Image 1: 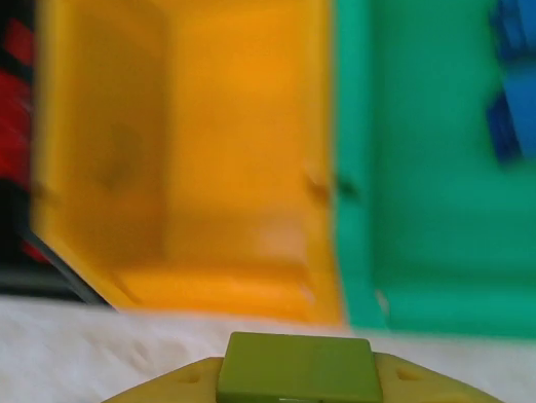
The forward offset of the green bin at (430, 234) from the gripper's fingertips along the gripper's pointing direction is 10.2cm.
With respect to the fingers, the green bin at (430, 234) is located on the right.
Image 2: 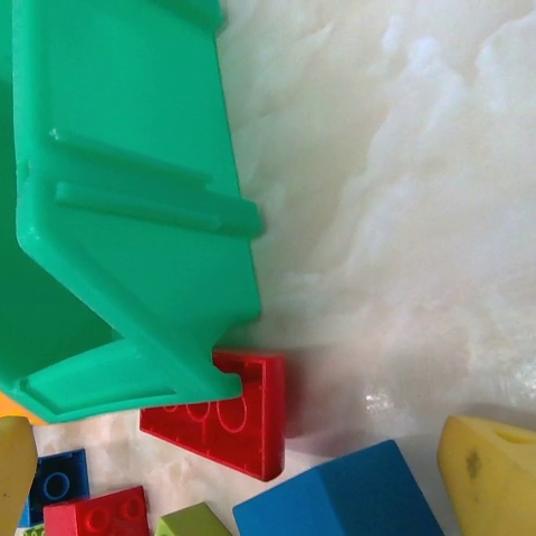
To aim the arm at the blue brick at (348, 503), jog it 2.3cm right and 1.1cm down.
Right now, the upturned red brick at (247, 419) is 3.2cm from the gripper tips.
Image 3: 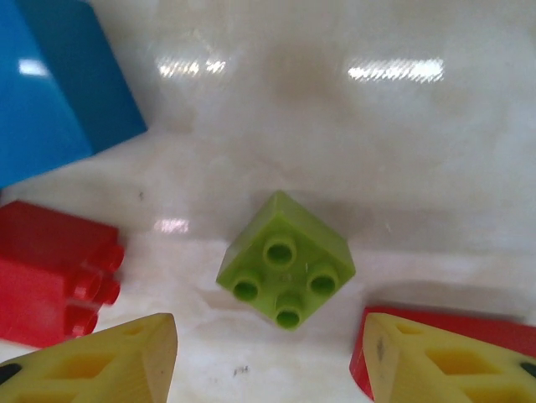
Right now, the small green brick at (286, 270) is 1.8cm from the gripper tips.
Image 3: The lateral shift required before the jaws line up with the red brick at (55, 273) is 6.2cm left.
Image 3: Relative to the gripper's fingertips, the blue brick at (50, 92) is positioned 4.8cm left, 6.3cm up and 0.6cm forward.
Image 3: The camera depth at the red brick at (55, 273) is 9.4cm.
